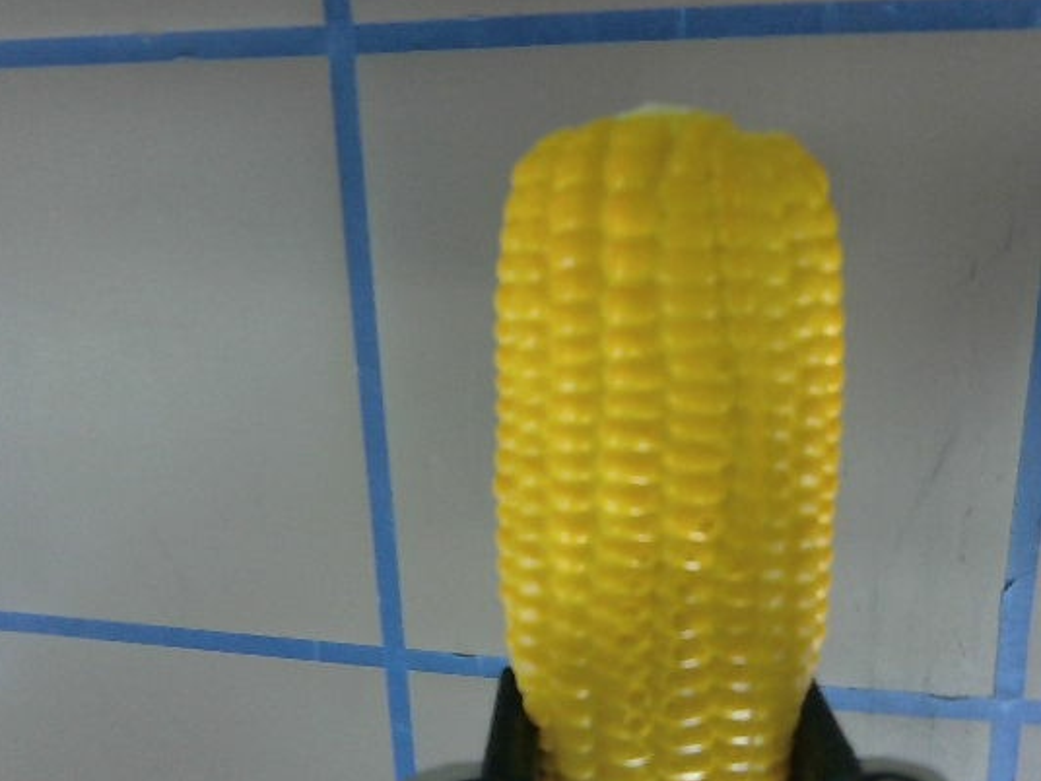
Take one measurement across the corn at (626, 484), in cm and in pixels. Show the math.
Physical size ≈ 4.8 cm
Opposite edges: (496, 484), (836, 484)
Size in pixels = 836 - 496 = 340 px
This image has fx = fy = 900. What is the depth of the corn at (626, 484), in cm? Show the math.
Depth = focal length · physical size / size in pixels = 900 · 4.8 / 340 = 12.7 cm
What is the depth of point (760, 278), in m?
0.12
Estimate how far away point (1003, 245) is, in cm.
28.9
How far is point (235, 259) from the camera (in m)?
0.34
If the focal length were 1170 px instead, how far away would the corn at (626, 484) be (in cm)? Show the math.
Depth = focal length · physical size / size in pixels = 1170 · 4.8 / 340 = 16.5 cm
